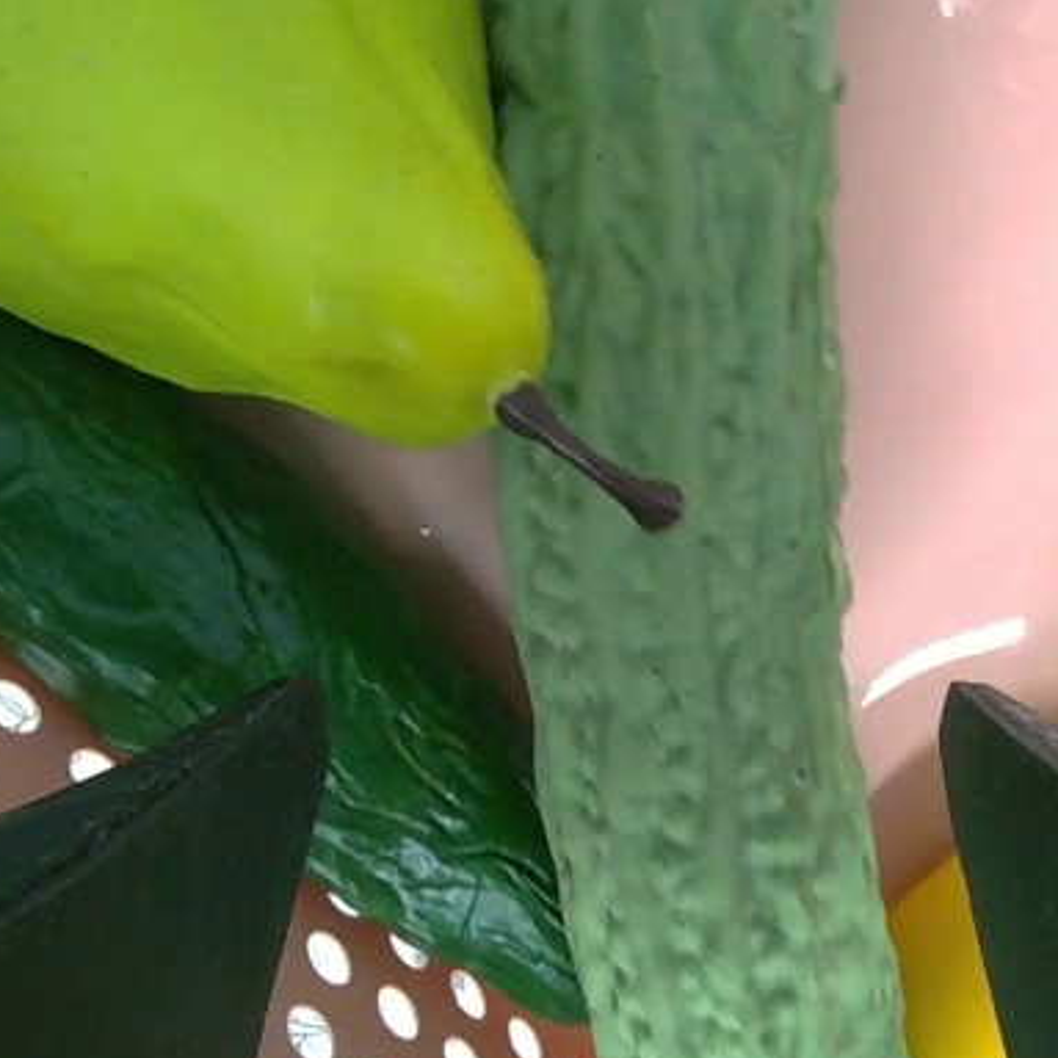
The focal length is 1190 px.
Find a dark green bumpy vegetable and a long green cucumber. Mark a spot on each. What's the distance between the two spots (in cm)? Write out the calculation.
Dark green bumpy vegetable: at (48, 520), depth ≈ 14.9 cm
Long green cucumber: at (686, 578), depth ≈ 14.4 cm
Offset across the image ≈ 8.0 cm
Depth offset = 14.9 − 14.4 = 0.5 cm
Total distance = √(offset across the image² + depth offset²) = √(8.0² + 0.5²) = 8.0 cm
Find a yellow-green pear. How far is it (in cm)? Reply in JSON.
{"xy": [164, 133], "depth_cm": 10.7}
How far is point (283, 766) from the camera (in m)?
0.134
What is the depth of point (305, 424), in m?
0.185
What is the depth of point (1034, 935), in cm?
11.7
